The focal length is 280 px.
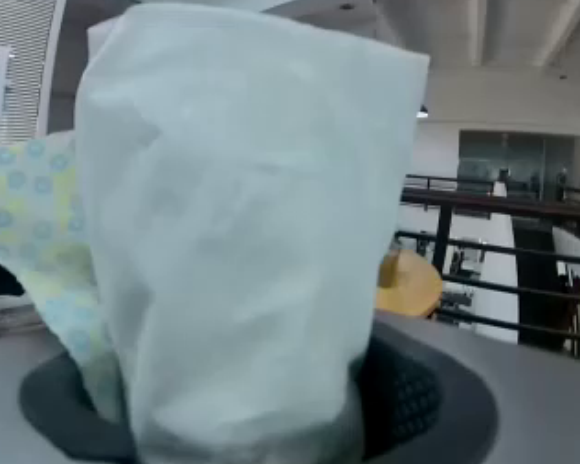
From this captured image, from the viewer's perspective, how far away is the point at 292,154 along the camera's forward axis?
2.71 inches

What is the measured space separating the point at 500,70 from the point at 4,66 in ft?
22.716

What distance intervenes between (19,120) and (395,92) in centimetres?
214.9

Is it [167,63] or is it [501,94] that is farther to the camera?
[501,94]

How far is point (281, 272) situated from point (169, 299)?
0.094 ft

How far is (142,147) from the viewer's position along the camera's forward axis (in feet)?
0.199

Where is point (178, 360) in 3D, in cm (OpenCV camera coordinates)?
(-2.8, 3.5, 6.8)

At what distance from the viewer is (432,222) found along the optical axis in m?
5.205

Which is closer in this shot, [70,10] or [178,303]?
[178,303]

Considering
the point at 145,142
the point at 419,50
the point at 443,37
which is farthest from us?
the point at 419,50

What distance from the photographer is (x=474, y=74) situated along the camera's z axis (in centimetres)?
440.4

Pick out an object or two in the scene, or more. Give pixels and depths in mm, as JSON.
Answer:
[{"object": "packet", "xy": [234, 294], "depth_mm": 69}]

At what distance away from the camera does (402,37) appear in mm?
3775

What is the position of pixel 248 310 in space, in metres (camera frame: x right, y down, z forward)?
(-0.010, 0.020, 0.070)

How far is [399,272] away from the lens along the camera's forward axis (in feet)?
3.043

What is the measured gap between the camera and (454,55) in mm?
4158

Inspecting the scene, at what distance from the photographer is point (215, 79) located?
6.4cm

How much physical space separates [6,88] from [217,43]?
213.0 cm
